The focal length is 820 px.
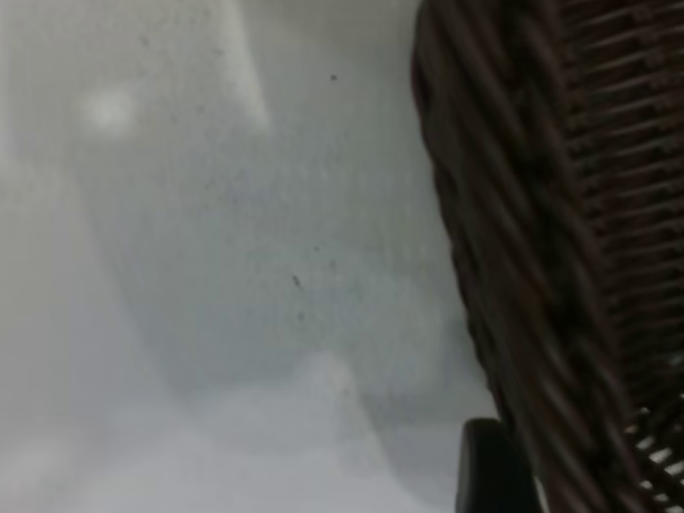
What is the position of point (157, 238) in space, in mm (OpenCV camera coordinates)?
(-48, -5, 214)

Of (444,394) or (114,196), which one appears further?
(444,394)

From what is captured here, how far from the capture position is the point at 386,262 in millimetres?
236

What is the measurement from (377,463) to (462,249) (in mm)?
72

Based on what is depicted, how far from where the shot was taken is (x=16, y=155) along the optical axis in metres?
0.199

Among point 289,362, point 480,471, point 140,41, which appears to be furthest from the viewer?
point 289,362

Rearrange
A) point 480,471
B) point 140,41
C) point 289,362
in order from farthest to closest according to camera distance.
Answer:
point 289,362, point 140,41, point 480,471

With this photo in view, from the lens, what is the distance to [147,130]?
0.207m

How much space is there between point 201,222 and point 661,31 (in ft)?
0.429

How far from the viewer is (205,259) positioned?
0.719 ft

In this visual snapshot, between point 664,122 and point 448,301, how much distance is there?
0.077m

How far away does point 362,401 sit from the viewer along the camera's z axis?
24.4 centimetres

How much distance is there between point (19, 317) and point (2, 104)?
0.172 feet

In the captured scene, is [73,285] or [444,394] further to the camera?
[444,394]

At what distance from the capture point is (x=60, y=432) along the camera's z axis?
8.59 inches

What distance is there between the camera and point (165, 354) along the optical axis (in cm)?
22.2

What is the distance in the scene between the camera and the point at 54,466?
0.721 feet

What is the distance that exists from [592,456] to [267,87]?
11.9 cm

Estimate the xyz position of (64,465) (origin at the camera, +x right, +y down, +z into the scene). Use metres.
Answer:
(-0.074, 0.056, 0.221)

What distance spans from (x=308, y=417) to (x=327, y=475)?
2.1 cm

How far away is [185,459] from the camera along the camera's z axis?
0.758 ft

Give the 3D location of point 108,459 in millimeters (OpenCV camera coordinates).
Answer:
(-64, 56, 224)

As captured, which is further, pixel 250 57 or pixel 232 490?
pixel 232 490
